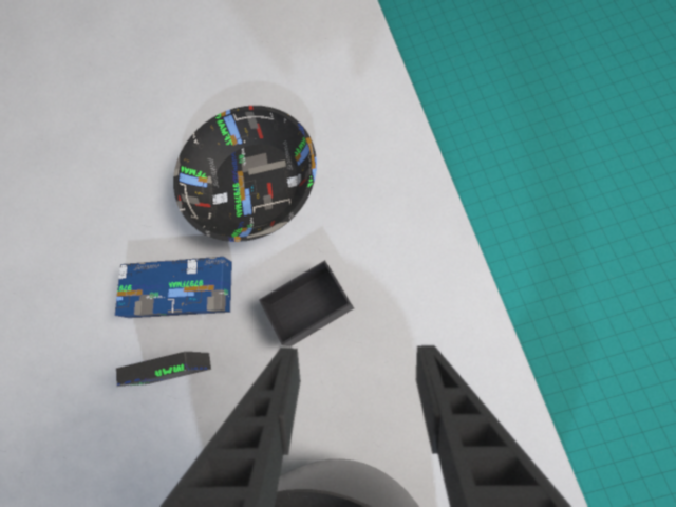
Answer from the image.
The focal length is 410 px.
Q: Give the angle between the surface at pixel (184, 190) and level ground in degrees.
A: 63
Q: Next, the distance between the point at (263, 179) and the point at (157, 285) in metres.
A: 0.14
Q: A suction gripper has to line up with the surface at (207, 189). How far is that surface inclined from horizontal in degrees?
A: 43
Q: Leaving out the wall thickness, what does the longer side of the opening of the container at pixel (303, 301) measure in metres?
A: 0.06
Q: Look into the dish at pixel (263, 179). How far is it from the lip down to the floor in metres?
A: 0.03
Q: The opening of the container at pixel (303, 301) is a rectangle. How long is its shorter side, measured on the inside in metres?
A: 0.04
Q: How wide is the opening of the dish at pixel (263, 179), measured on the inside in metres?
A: 0.13
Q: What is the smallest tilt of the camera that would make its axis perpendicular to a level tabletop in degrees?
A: 17
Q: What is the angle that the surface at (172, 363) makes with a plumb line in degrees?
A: 90
